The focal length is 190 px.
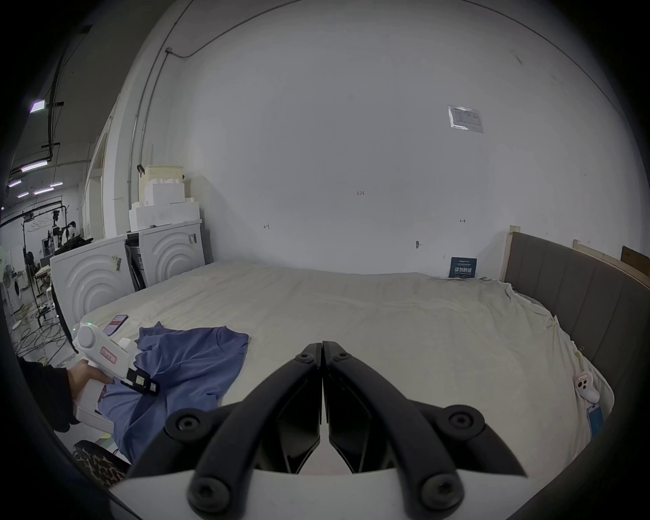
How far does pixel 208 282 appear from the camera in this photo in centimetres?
92.3

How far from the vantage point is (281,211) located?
122.0 cm

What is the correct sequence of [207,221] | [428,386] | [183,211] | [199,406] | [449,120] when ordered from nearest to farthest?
[199,406] → [428,386] → [449,120] → [183,211] → [207,221]

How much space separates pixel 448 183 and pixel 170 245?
5.955 feet

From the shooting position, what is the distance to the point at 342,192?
107.5 centimetres

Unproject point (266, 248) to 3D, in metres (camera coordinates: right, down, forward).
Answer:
(-0.414, -0.082, 1.321)

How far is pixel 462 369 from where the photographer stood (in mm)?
344

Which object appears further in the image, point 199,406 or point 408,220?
point 408,220

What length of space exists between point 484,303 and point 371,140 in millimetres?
1008

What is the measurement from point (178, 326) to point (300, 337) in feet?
1.456

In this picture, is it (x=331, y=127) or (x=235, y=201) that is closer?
(x=331, y=127)

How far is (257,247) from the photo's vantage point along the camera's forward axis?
1.346 meters

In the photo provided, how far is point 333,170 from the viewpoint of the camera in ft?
3.463

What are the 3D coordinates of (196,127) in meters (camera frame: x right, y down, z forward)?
(-1.218, -1.258, 1.249)

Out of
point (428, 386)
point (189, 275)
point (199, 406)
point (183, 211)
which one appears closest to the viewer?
point (199, 406)

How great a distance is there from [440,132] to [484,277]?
0.880m

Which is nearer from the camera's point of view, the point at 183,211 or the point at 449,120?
the point at 449,120

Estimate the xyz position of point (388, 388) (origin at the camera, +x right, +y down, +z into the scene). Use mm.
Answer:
(24, 49, 60)

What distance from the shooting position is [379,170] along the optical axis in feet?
3.224

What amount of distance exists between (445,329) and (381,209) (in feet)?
2.423

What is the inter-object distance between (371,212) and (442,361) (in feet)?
2.806

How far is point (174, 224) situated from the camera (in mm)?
1076

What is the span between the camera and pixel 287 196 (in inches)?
46.46
